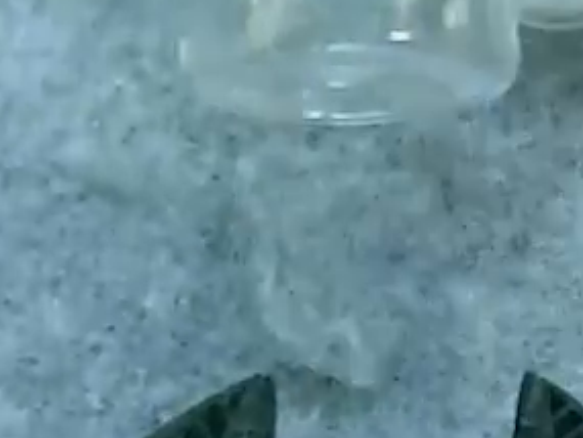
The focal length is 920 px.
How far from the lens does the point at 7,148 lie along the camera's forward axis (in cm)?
13.0

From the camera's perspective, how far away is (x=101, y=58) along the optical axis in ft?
0.434

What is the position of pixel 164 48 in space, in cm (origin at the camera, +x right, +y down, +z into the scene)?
(-1.8, -2.4, 13.3)

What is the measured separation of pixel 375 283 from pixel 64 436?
0.048m

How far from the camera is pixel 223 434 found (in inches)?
4.34

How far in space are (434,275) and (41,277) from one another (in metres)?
0.055

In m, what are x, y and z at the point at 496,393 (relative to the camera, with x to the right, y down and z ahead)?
(0.030, 0.026, 0.133)

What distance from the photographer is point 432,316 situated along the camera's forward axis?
0.438 feet

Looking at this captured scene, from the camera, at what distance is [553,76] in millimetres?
139

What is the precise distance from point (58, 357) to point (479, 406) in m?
0.060

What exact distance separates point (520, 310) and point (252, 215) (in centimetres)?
4.2

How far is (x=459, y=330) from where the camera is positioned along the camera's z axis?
13.4 centimetres

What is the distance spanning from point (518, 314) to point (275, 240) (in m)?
0.038

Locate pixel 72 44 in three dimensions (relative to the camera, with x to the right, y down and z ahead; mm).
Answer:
(-30, -24, 132)

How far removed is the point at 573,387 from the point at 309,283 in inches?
1.68

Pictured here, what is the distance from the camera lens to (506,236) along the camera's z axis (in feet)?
0.446

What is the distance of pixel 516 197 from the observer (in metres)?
0.137

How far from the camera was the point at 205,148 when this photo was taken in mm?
132
